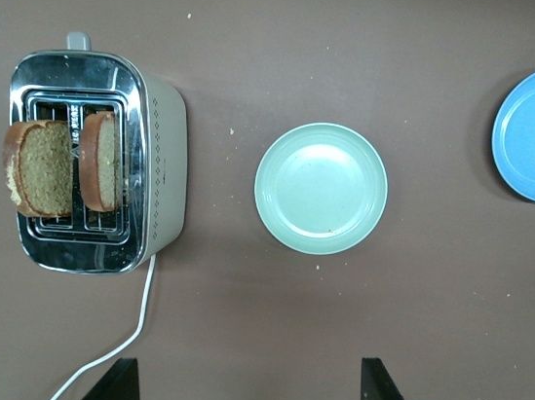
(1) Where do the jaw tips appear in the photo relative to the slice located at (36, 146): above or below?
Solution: Below
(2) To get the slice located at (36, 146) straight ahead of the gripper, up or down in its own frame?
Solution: up
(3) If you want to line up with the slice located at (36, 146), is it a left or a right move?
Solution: left
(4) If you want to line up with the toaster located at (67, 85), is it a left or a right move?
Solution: left
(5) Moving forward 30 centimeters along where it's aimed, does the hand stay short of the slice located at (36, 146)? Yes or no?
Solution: No
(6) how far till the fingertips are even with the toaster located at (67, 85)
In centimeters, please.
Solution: 25.0
